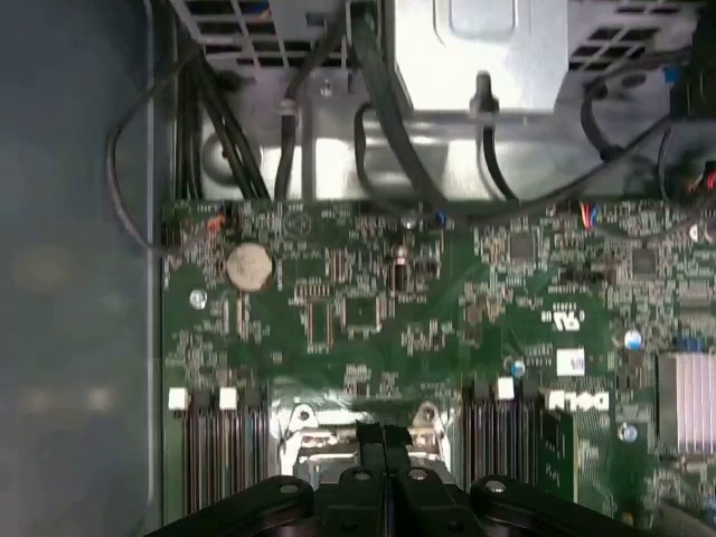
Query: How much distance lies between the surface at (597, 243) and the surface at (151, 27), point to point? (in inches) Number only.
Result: 8.8
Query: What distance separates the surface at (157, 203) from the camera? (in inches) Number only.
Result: 7.7
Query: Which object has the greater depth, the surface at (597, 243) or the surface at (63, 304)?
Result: surface at (597, 243)
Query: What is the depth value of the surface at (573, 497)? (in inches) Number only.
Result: 6.6
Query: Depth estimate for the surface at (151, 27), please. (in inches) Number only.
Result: 7.6
